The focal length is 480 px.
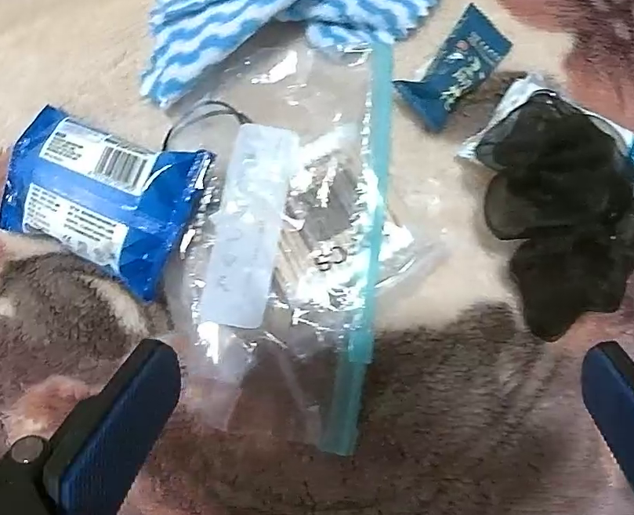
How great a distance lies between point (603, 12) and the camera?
0.253 metres

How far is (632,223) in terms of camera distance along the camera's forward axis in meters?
0.181

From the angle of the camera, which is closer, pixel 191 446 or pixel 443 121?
pixel 191 446

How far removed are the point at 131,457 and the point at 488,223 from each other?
176 mm

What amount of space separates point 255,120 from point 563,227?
15.5 cm

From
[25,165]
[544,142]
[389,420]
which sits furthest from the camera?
[25,165]

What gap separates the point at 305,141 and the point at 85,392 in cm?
16.8

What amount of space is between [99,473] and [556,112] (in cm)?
21.5

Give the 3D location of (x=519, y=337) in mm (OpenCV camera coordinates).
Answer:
(95, 40, 212)

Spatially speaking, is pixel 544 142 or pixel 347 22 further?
pixel 347 22

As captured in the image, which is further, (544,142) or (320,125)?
(320,125)

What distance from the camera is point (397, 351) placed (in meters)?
0.218

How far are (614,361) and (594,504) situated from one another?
147 millimetres

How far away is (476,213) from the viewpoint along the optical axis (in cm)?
23.4

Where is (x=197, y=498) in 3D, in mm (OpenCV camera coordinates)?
(-60, 115, 206)

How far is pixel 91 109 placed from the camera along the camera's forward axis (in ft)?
0.827

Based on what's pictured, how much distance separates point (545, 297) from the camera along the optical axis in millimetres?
188

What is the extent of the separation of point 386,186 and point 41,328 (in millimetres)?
198

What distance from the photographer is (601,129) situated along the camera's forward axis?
8.01 inches

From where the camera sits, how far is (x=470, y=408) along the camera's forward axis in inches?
8.01

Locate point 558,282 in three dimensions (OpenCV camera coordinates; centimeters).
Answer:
(9.9, 1.2, 18.2)

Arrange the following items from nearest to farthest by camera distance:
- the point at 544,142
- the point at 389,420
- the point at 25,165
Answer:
the point at 544,142
the point at 389,420
the point at 25,165

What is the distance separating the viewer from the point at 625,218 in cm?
18.1
